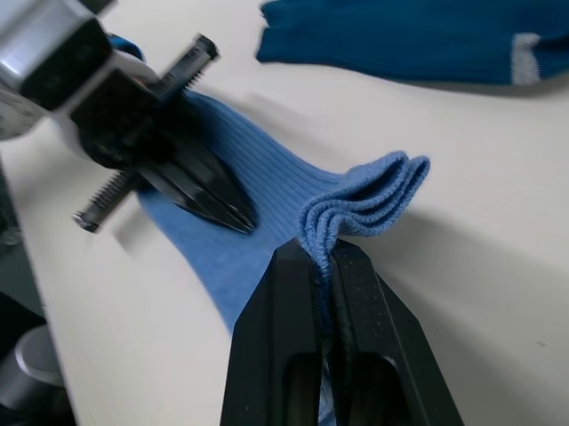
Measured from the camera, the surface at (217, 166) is 17 cm away.
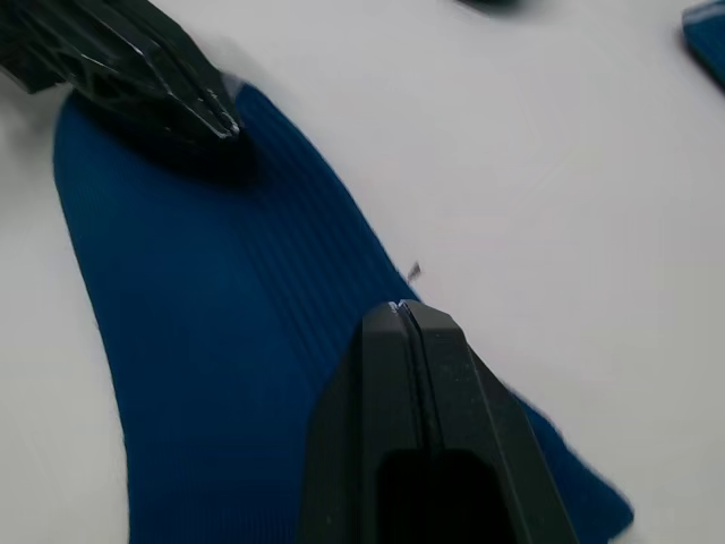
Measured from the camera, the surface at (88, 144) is 14 cm away.
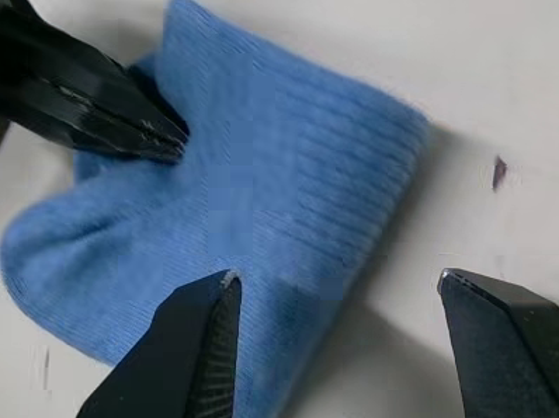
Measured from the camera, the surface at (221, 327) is 8 cm away.
